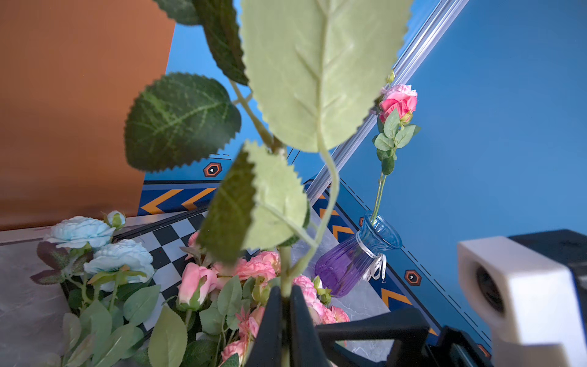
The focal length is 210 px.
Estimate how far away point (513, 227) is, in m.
0.479
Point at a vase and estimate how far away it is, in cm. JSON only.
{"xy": [343, 265], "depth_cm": 51.0}
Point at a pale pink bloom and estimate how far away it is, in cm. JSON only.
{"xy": [194, 272], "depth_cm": 31.2}
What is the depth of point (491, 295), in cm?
9.4
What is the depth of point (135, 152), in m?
0.066
